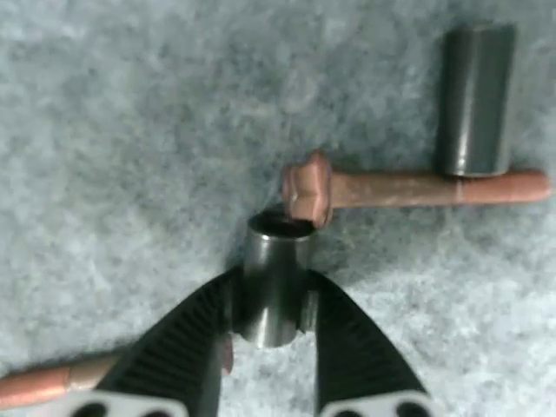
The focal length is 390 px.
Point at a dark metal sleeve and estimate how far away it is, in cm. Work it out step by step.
Location: (473, 135)
Edges: (472, 176), (480, 25)
Apparent size = √((480 − 472)² + (176 − 25)²) = 151 px
Actual size ≈ 4.0 cm
Depth = focal length × actual size / apparent size = 390 × 4.0 / 151 = 10.3 cm
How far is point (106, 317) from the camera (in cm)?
13.7
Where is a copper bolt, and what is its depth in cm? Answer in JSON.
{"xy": [315, 190], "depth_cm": 11.4}
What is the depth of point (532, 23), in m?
0.11
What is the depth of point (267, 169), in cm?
12.2
